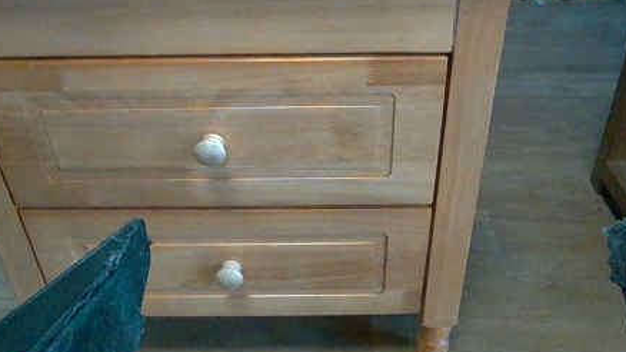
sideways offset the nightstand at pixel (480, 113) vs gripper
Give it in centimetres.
Just about 11.6 centimetres to the right.
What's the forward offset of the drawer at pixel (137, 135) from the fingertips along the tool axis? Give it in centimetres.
31.3 centimetres in the pointing direction.
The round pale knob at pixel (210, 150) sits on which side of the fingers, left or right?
That's left.
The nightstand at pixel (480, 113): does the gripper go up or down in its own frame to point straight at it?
In the gripper's own frame, pointing straight at the nightstand at pixel (480, 113) requires the gripper to move down.
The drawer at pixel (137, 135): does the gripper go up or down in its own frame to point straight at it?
In the gripper's frame, the vertical direction toward the drawer at pixel (137, 135) is down.
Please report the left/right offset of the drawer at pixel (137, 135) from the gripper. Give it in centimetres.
16.1 centimetres to the left or so.
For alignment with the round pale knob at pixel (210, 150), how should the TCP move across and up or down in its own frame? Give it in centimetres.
It's 9.7 centimetres to the left and 18.4 centimetres down.
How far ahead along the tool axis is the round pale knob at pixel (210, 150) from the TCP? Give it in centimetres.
29.1 centimetres more.
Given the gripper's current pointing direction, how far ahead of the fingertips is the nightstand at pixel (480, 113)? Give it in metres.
That'd be 0.314 metres.
